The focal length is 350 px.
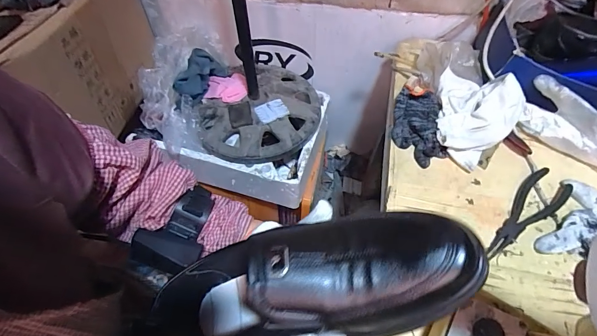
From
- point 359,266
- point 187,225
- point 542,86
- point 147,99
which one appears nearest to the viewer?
point 359,266

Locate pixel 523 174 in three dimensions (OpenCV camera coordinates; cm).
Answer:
(36.1, 1.1, 56.3)

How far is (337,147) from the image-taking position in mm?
1123

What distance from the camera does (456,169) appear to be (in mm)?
568

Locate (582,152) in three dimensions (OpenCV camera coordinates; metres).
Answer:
(0.464, -0.025, 0.571)

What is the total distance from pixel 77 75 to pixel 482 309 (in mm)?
714

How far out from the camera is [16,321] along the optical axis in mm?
180

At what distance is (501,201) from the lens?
1.754 feet

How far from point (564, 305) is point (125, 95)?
0.87m

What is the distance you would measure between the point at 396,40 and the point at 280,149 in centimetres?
36.1

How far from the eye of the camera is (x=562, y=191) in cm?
54.3

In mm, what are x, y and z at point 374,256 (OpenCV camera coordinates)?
(56, 65, 259)

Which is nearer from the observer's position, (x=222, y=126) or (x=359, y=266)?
(x=359, y=266)

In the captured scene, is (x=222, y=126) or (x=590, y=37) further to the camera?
(x=222, y=126)

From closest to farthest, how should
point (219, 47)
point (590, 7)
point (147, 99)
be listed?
point (590, 7) → point (147, 99) → point (219, 47)

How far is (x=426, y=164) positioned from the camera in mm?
562

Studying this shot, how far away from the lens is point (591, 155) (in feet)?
1.86

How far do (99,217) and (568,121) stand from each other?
2.260ft

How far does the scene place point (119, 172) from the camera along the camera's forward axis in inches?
12.97

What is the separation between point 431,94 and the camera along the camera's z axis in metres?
0.60

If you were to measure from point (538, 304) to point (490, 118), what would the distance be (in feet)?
0.93

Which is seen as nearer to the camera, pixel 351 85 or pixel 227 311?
pixel 227 311

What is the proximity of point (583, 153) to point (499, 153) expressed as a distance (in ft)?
0.43
